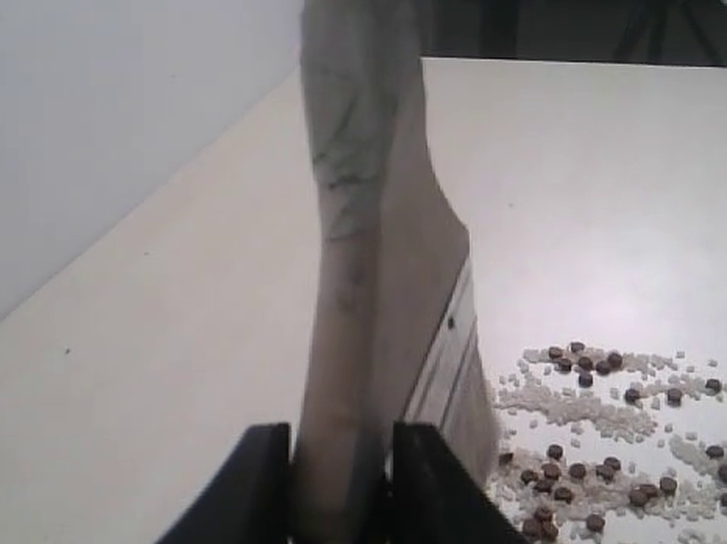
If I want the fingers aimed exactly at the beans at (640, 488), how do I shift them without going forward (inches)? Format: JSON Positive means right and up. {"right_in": 5.2, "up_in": -5.4}
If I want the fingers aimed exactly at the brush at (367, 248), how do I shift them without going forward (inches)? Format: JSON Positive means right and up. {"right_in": 0.1, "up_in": 1.4}
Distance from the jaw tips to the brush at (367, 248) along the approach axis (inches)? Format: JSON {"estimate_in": 0.4}
